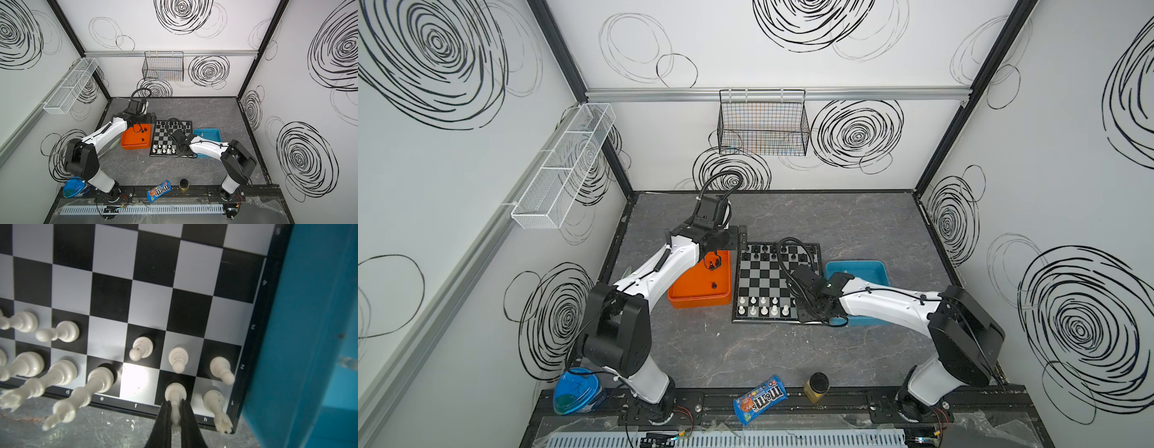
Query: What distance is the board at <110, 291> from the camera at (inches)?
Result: 3.9
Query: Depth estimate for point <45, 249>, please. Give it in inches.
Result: 3.8
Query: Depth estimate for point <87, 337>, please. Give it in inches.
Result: 4.1
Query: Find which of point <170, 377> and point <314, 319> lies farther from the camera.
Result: point <170, 377>
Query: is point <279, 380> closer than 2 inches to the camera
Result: No.
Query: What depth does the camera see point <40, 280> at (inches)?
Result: 3.9
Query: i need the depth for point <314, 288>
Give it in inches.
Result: 2.7
